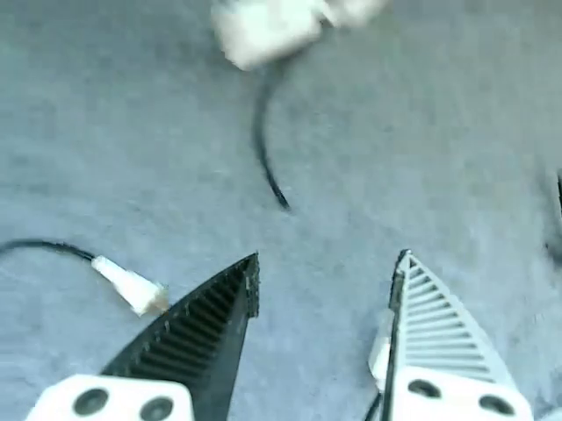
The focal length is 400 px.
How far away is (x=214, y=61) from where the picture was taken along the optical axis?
0.226 metres

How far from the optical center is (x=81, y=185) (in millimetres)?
227

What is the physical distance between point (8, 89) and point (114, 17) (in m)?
0.070

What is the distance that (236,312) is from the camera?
4.09 inches

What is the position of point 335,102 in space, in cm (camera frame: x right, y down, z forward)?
(3.3, -6.4, 23.5)

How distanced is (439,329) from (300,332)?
17.1cm

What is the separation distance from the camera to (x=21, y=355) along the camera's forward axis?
239mm

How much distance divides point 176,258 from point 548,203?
23.7 cm

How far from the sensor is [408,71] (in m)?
0.237

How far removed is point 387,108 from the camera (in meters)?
0.238

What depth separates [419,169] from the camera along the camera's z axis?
24.4 cm

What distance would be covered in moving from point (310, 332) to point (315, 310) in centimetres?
1.5

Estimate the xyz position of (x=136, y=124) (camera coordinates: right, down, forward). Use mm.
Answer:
(-82, -49, 225)

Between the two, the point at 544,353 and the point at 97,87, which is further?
the point at 544,353

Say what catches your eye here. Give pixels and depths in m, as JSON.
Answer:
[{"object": "loose white two-prong plug", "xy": [133, 284], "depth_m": 0.236}, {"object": "blurred white socket", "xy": [264, 30], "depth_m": 0.202}]

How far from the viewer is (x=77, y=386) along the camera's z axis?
0.073m
